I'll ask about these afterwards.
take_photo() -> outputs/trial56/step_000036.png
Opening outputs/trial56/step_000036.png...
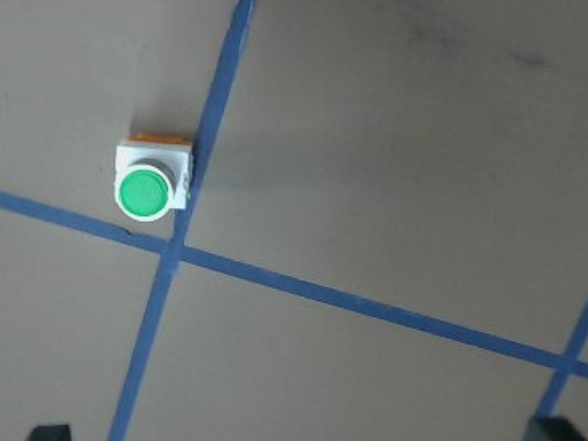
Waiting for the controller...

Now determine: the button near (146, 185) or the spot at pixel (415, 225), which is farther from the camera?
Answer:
The spot at pixel (415, 225) is the more distant one.
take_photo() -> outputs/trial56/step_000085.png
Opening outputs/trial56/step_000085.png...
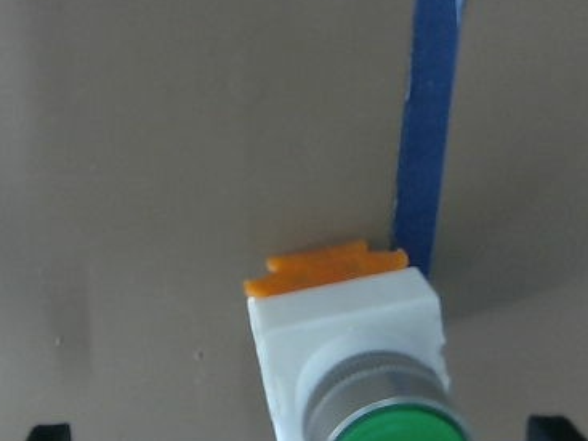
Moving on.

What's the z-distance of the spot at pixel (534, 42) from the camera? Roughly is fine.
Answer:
Estimated at 168 mm.
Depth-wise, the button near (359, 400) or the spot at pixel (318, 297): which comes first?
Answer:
Should be the button near (359, 400).
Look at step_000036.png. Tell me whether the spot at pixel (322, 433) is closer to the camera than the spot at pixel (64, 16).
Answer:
No.
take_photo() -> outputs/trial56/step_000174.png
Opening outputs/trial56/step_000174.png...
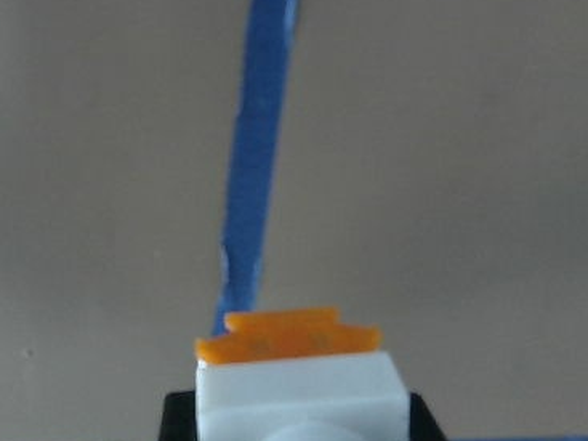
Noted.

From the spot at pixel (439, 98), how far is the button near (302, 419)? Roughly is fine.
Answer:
I'd say 89 mm.
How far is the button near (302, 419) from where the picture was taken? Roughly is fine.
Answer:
I'd estimate 129 mm.
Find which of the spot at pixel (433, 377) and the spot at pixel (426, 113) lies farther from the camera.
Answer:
The spot at pixel (433, 377) is farther.
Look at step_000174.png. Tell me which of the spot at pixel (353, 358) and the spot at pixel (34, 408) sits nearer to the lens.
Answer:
The closer one is the spot at pixel (353, 358).
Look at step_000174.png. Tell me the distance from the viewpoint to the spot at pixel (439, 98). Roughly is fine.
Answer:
The spot at pixel (439, 98) sits about 182 mm away.
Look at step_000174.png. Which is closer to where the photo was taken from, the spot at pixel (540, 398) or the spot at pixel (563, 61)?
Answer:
The spot at pixel (563, 61) sits closer.
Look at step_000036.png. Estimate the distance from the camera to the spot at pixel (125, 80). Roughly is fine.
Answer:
About 384 mm from the camera.
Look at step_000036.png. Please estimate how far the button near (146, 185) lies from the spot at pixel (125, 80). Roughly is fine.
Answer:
roughly 74 mm
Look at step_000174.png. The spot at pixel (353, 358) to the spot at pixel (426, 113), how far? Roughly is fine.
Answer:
Best guess: 69 mm.
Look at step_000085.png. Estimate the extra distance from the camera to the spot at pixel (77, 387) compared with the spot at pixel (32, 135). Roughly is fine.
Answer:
24 mm behind.
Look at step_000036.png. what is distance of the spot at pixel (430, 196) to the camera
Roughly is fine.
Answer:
Estimated at 418 mm.
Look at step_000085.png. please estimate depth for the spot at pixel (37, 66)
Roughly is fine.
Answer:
Somewhere near 150 mm.
